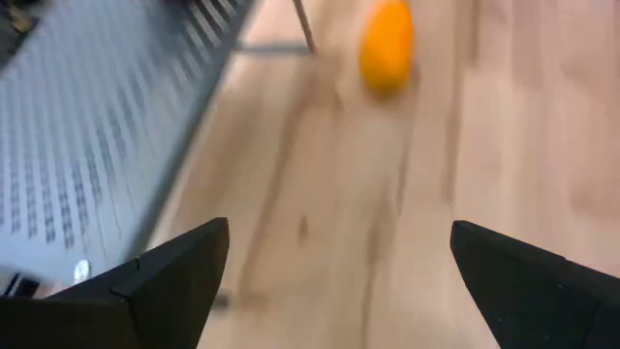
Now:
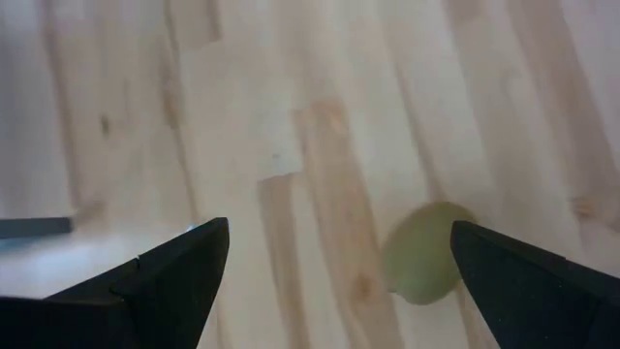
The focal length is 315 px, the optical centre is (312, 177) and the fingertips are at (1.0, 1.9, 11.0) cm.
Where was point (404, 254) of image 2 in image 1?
out of view
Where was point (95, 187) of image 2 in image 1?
[267, 282]
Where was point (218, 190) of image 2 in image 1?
out of view
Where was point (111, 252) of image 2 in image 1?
out of view
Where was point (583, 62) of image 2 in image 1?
out of view
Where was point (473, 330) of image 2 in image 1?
out of view
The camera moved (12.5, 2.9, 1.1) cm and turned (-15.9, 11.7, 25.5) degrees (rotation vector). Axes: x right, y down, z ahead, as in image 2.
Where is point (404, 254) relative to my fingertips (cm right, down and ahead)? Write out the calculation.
Match in image 1: out of view, so can't triangulate
Depth ≈ 22.4 cm
Right of the camera = (x - centre x) × depth / focal length = (404 - 312) × 22.4 / 315 = 6.5 cm
Down from the camera = (y - centre y) × depth / focal length = (254 - 177) × 22.4 / 315 = 5.5 cm
From the fingertips = (right, down, depth) - fingertips = (6.5, 5.5, 22.4) - (1.0, 1.9, 11.0) = (5.5, 3.6, 11.4) cm
Between the fingers? no
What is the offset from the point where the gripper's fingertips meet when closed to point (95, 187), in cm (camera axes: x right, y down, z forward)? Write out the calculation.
Match in image 1: (267, 282)
Lens distortion: small
Without the rotation = (267, 282) rotated by (15.9, -11.7, -25.5) degrees = (236, 218)
Disparity in x = 236 - 95 = 141 px
Pixels from centre = 236 - 312 = -76 px
Depth = (focal length × move right - pixels from centre × move ahead) / disparity = (315 × 12.5 - (-76) × 1.1) / 141 = (3937.5 - (-83.6)) / 141 = 4021.1 / 141 = 28.5 cm
Right of the camera ≈ -19.9 cm
Down from the camera ≈ 0.9 cm
From the fingertips = (right, down, depth) - fingertips = (-19.9, 0.9, 28.5) - (1.0, 1.9, 11.0) = (-20.9, -1.0, 17.5) cm
Between the fingers? no
